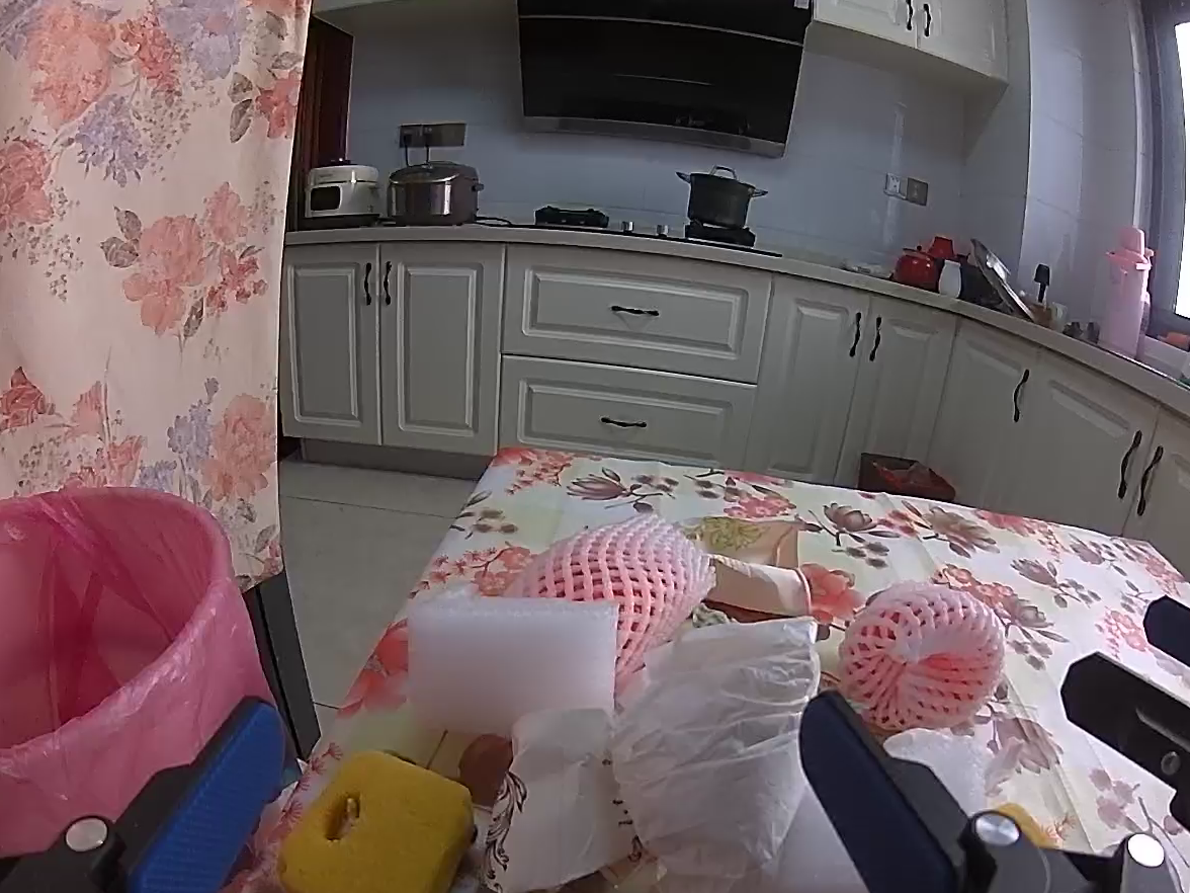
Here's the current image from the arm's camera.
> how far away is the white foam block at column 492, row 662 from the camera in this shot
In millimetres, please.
238 mm
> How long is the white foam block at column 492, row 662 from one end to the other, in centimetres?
8.1 cm
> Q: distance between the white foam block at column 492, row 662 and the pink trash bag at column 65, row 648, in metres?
0.317 m
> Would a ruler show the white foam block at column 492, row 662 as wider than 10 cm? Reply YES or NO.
NO
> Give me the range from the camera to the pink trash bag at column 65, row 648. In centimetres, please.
32.6 cm
